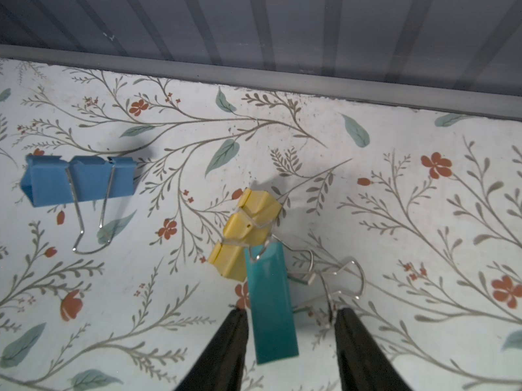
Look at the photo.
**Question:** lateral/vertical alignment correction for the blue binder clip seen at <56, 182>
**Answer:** left: 13.0 cm, up: 3.8 cm

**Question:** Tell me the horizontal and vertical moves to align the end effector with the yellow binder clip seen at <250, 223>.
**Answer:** left: 2.1 cm, up: 1.9 cm

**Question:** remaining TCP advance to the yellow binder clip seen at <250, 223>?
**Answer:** 4.2 cm

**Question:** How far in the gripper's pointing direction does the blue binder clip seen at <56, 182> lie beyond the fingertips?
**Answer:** 5.1 cm

